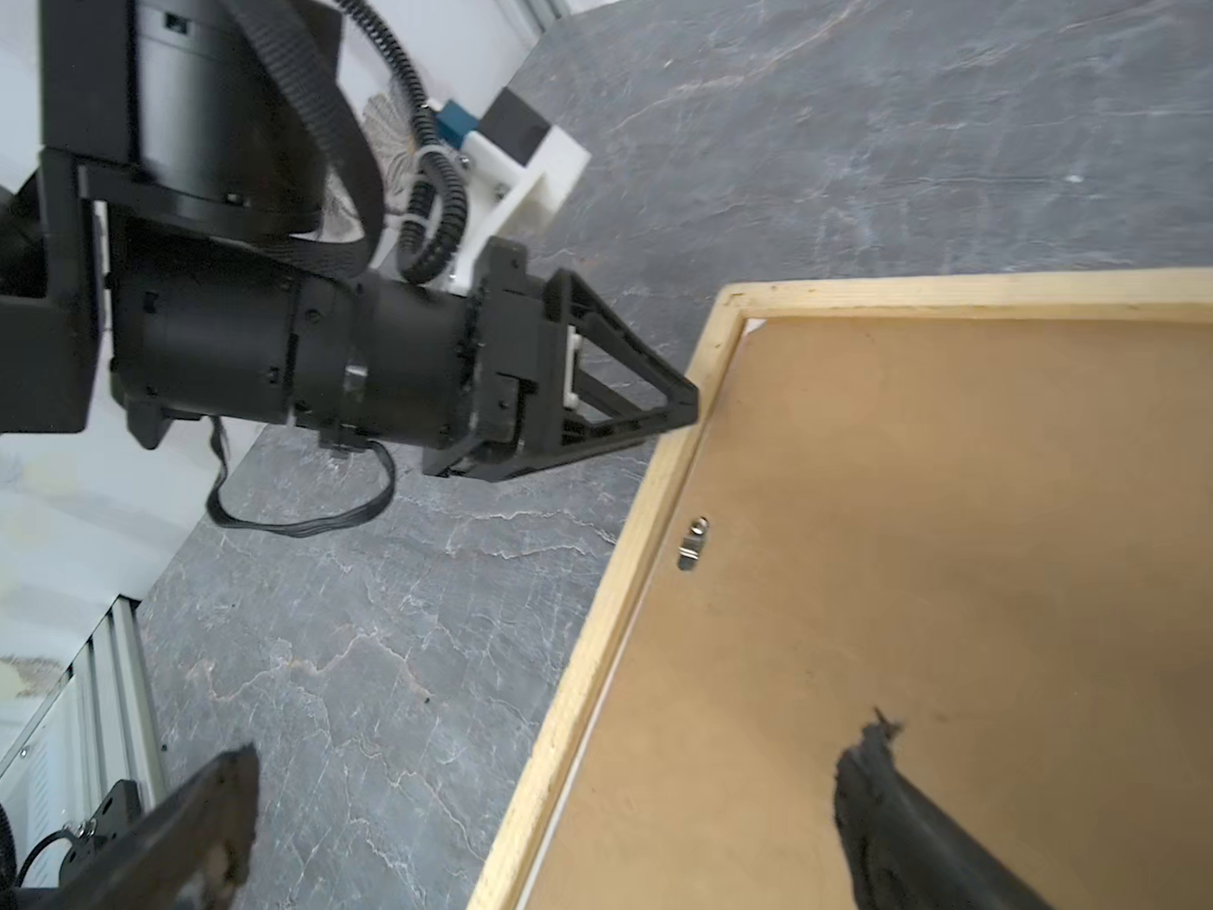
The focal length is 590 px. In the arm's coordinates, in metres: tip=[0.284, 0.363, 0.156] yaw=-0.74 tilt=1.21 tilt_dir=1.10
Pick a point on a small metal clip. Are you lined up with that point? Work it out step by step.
Small metal clip: pixel (694, 542)
Where the gripper would land, going straight down: (779, 853)
Offset right in the image: about -0.008 m
Offset up in the image: about 0.104 m
Image right, in the arm's axes = (cos(yaw), sin(yaw)) = (cos(-0.74), sin(-0.74)) = (0.738, -0.674)
Image up, in the arm's axes = (-sin(yaw), cos(yaw)) = (0.674, 0.738)
Move = offset right * image right + offset up * image up = -0.008 * (0.738, -0.674) + 0.104 * (0.674, 0.738) = (0.064, 0.082) m
Target = tip + move = (0.284, 0.363) + (0.064, 0.082) = (0.348, 0.445) m
Distance to move = sqrt(0.064^2 + 0.082^2) = 0.104 m
Lined up (within 0.02 m)? 0.104 >= 0.02, so no
